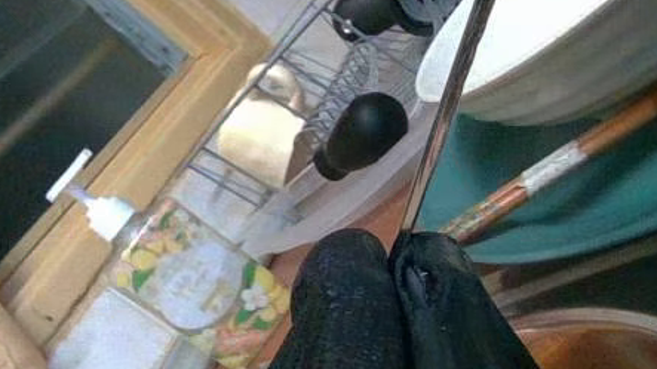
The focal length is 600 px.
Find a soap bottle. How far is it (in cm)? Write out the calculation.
Pixel: (174, 266)
Edge pixels: (55, 183), (270, 332)
Apparent span = √((270 − 55)² + (332 − 183)²) = 262 px
True span ≈ 18.2 cm
Depth = focal length × true span ÷ apparent span = 600 × 18.2 ÷ 262 = 41.7 cm
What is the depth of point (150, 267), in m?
0.411
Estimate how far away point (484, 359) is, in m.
0.065
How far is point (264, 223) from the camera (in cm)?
55.8
